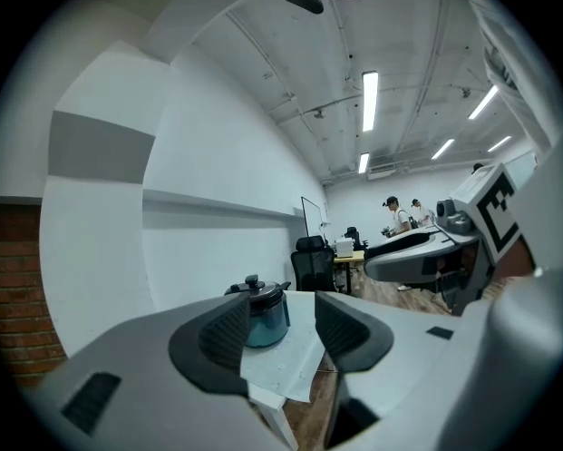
Tell me: pixel (222, 196) or pixel (382, 272), which is nearer the camera?

pixel (382, 272)

Tell me: pixel (286, 141) or pixel (296, 102), which is nearer the camera?

pixel (296, 102)

Tell me: pixel (379, 189) or pixel (298, 176), which is nearer the camera?

pixel (298, 176)

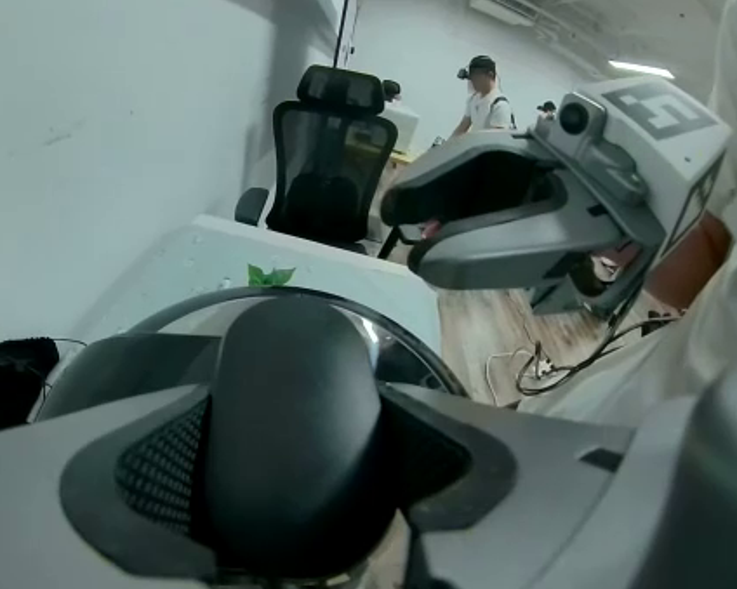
Tell me: pixel (445, 186) or pixel (324, 115), which is nearer the camera?

pixel (445, 186)

Tell me: pixel (508, 362) or pixel (338, 183), which is nearer the camera?

pixel (338, 183)

Tell me: pixel (491, 363) or pixel (53, 291), which is nearer the camera?

pixel (53, 291)

